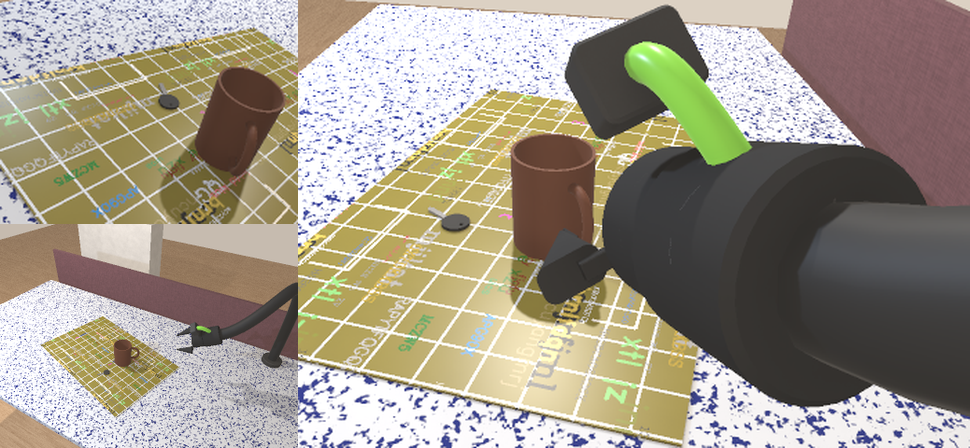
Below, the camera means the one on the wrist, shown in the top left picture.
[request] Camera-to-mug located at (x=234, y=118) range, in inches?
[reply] 11.7
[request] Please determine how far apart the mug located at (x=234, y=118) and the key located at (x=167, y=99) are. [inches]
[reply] 5.6
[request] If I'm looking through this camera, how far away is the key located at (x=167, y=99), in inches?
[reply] 16.7
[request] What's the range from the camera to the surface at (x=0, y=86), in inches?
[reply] 15.7
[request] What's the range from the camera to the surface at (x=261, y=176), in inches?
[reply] 13.6
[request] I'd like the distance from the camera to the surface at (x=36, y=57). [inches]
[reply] 17.9
